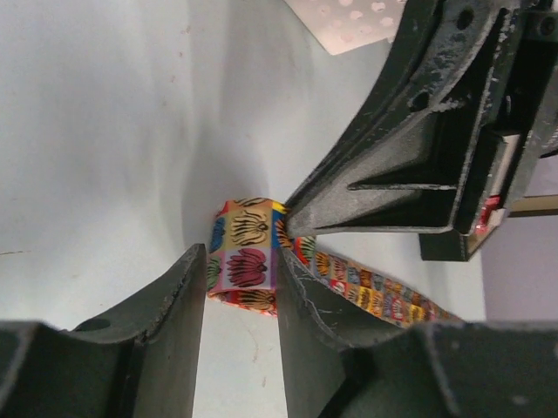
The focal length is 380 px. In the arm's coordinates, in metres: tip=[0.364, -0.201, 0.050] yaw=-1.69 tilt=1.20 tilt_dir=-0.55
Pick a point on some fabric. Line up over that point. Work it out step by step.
Fabric: at (248, 237)
Spot straight below the gripper: (170, 255)
Error right in the image ≈ 0.018 m
Error up in the image ≈ 0.008 m
Image right, in the arm's axes = (cos(yaw), sin(yaw)) = (cos(-1.69), sin(-1.69)) = (-0.119, -0.993)
Image up, in the arm's axes = (-sin(yaw), cos(yaw)) = (0.993, -0.119)
Move = error right * image right + error up * image up = 0.018 * (-0.119, -0.993) + 0.008 * (0.993, -0.119) = (0.006, -0.019) m
Target = tip + move = (0.364, -0.201) + (0.006, -0.019) = (0.370, -0.220) m
Distance to move = sqrt(0.006^2 + (-0.019)^2) = 0.01992 m
Lined up already (within 0.02 m)? 0.01992 < 0.02, so yes
